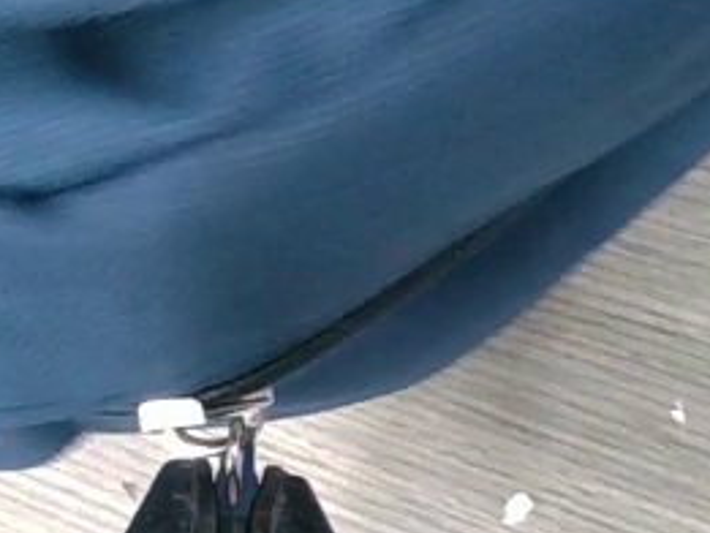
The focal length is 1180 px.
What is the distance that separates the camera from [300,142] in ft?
0.362

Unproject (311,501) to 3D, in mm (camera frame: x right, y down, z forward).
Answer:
(-5, 25, 125)

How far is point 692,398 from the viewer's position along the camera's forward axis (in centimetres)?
17.9

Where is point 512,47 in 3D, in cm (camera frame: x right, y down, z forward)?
(1.4, -2.0, 11.1)

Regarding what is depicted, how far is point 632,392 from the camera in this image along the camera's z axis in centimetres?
18.2

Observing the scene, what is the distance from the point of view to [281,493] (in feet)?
0.416

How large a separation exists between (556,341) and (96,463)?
0.284 feet

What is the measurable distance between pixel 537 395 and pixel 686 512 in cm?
2.9

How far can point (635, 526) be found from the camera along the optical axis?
0.184 m

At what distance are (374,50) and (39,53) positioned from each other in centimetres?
3.2

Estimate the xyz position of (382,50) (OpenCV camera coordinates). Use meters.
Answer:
(0.002, -0.019, 0.109)

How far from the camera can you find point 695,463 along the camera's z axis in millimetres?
180

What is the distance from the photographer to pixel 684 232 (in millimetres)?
176

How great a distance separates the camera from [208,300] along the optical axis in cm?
11.6

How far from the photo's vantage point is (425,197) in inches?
4.65
